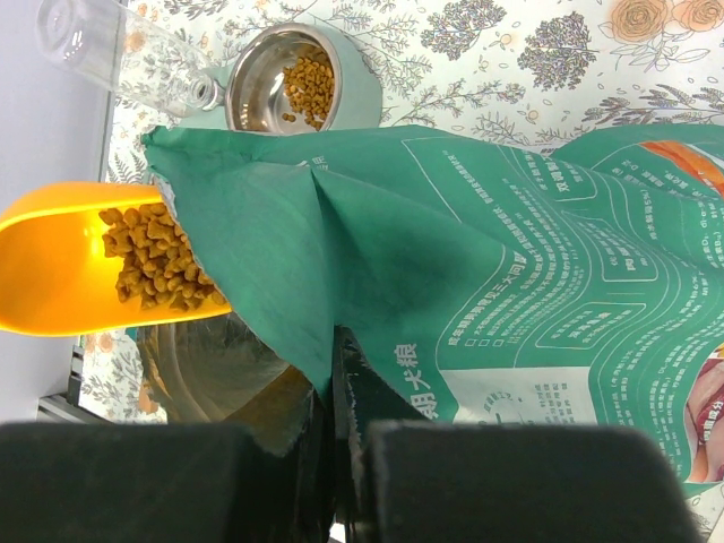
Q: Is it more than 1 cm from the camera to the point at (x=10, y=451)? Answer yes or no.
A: Yes.
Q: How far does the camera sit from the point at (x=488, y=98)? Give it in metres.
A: Its depth is about 0.440 m.
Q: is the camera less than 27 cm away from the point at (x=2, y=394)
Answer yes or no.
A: No.
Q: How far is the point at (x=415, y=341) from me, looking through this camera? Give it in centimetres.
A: That's 16.4 cm.
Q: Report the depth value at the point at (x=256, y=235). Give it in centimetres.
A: Maybe 12.6 cm.
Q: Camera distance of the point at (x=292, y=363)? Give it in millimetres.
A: It's 105 mm away.
